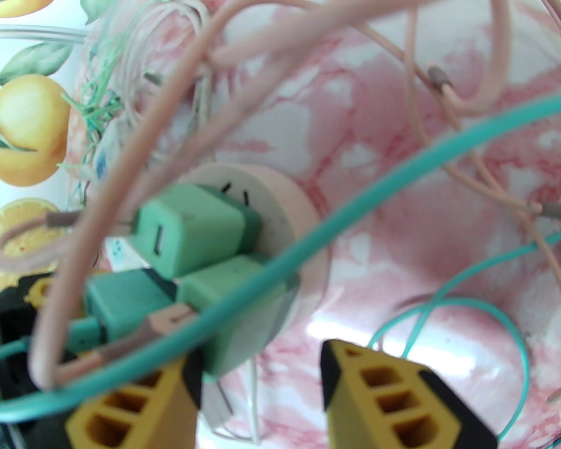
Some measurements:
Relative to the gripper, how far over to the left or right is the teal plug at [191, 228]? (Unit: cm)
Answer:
2.7 cm to the left
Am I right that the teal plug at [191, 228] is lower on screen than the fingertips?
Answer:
no
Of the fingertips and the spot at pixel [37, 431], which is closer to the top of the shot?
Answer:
the fingertips
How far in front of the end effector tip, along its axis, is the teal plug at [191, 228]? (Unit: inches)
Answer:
1.1 in
